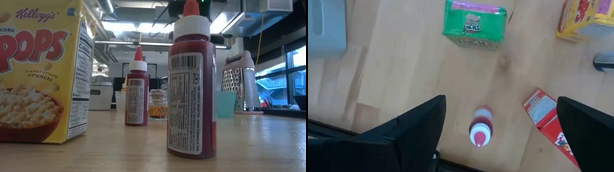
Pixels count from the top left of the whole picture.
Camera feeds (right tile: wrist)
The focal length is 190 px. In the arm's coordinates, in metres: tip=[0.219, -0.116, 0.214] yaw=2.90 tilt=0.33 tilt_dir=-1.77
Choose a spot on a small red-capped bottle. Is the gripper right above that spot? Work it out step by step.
Small red-capped bottle: at (480, 129)
Where the gripper would land: (491, 80)
Error right in the image ≈ -0.016 m
Error up in the image ≈ -0.061 m
Image right, in the arm's axes = (cos(yaw), sin(yaw)) = (cos(2.90), sin(2.90)) = (-0.971, 0.239)
Image up, in the arm's axes = (-sin(yaw), cos(yaw)) = (-0.239, -0.971)
Move = error right · image right + error up · image up = -0.016 · (-0.971, 0.239) + (-0.061) · (-0.239, -0.971) = (0.030, 0.055) m
Target = tip + move = (0.219, -0.116) + (0.030, 0.055) = (0.249, -0.061) m
Length of the move = √(0.030² + 0.055²) = 0.063 m
Lined up (within 0.02 m)? 0.063 ≥ 0.02, so no
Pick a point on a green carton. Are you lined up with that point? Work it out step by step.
Green carton: at (473, 24)
Where the gripper would land: (491, 80)
Error right in the image ≈ -0.024 m
Error up in the image ≈ 0.070 m
Image right, in the arm's axes = (cos(yaw), sin(yaw)) = (cos(2.90), sin(2.90)) = (-0.971, 0.239)
Image up, in the arm's axes = (-sin(yaw), cos(yaw)) = (-0.239, -0.971)
Move = error right · image right + error up · image up = -0.024 · (-0.971, 0.239) + 0.070 · (-0.239, -0.971) = (0.007, -0.074) m
Target = tip + move = (0.219, -0.116) + (0.007, -0.074) = (0.226, -0.190) m
Length of the move = √(0.007² + (-0.074)²) = 0.074 m
Lined up (within 0.02 m)? 0.074 ≥ 0.02, so no
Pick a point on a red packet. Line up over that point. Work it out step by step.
Red packet: at (545, 116)
Where the gripper would land: (491, 80)
Error right in the image ≈ 0.060 m
Error up in the image ≈ -0.036 m
Image right, in the arm's axes = (cos(yaw), sin(yaw)) = (cos(2.90), sin(2.90)) = (-0.971, 0.239)
Image up, in the arm's axes = (-sin(yaw), cos(yaw)) = (-0.239, -0.971)
Move = error right · image right + error up · image up = 0.060 · (-0.971, 0.239) + (-0.036) · (-0.239, -0.971) = (-0.050, 0.049) m
Target = tip + move = (0.219, -0.116) + (-0.050, 0.049) = (0.169, -0.067) m
Length of the move = √((-0.050)² + 0.049²) = 0.070 m
Lined up before the move (within 0.02 m)? 0.070 ≥ 0.02, so no
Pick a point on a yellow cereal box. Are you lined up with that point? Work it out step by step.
Yellow cereal box: at (599, 1)
Where the gripper would land: (491, 80)
Error right in the image ≈ 0.116 m
Error up in the image ≈ 0.094 m
Image right, in the arm's axes = (cos(yaw), sin(yaw)) = (cos(2.90), sin(2.90)) = (-0.971, 0.239)
Image up, in the arm's axes = (-sin(yaw), cos(yaw)) = (-0.239, -0.971)
Move = error right · image right + error up · image up = 0.116 · (-0.971, 0.239) + 0.094 · (-0.239, -0.971) = (-0.135, -0.064) m
Target = tip + move = (0.219, -0.116) + (-0.135, -0.064) = (0.084, -0.180) m
Length of the move = √((-0.135)² + (-0.064)²) = 0.149 m
Lined up (within 0.02 m)? 0.149 ≥ 0.02, so no
